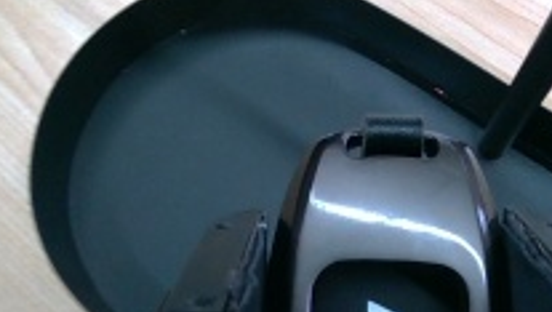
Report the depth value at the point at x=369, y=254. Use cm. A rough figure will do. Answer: It's about 9 centimeters away.
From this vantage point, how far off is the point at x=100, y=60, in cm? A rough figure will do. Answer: Close to 25 centimeters.
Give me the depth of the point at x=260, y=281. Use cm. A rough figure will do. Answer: I'd say 9 centimeters.
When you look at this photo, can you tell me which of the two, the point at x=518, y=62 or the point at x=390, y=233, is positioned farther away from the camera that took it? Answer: The point at x=518, y=62.
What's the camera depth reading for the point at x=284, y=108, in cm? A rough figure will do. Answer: Close to 25 centimeters.
